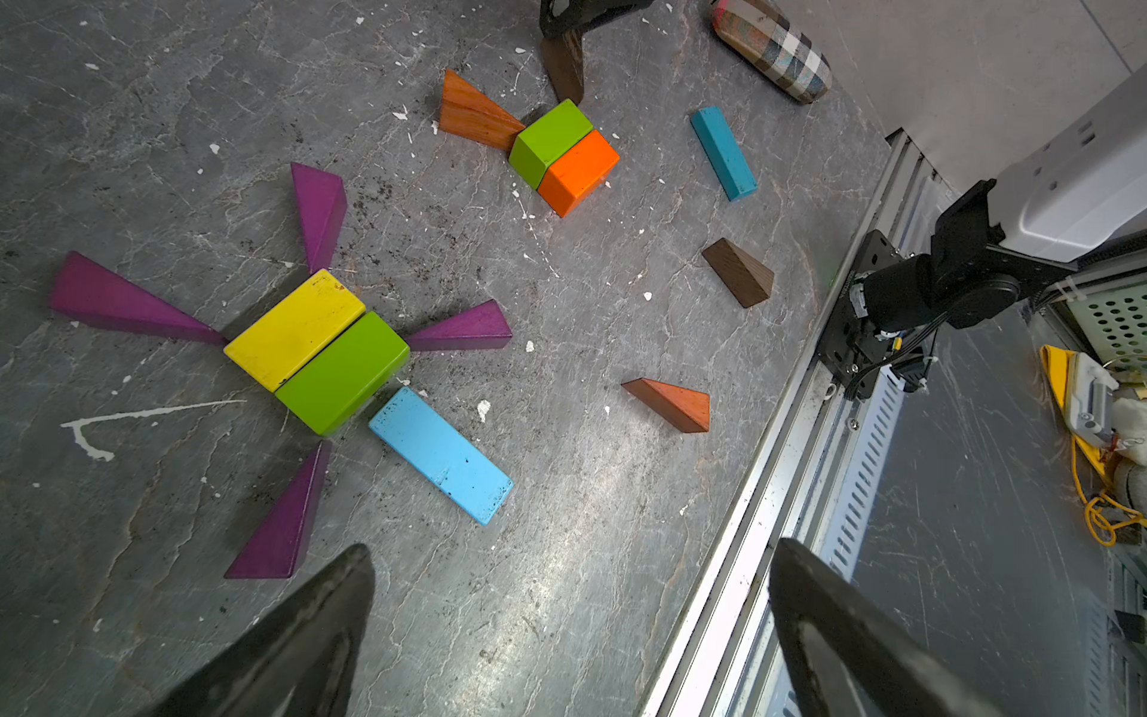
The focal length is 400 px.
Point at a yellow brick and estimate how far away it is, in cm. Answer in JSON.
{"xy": [294, 328], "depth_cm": 20.5}
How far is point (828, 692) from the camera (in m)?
0.07
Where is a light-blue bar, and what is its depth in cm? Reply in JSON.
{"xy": [441, 452], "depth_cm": 23.0}
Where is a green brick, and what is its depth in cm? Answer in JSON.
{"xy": [341, 373], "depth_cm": 20.8}
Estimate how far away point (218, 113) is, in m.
0.24
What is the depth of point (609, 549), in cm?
26.9
